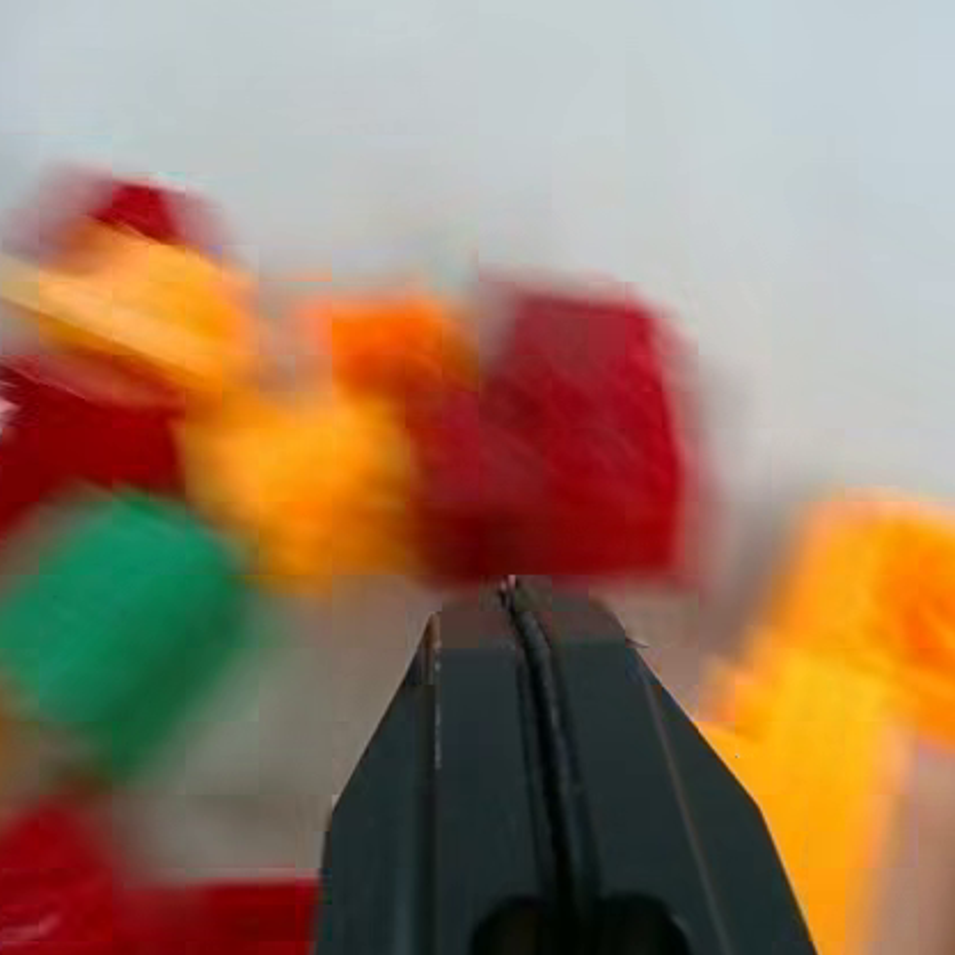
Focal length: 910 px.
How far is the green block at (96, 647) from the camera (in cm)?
13.7
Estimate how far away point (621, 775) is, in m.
0.064
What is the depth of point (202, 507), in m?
0.162
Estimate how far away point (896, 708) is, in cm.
13.3
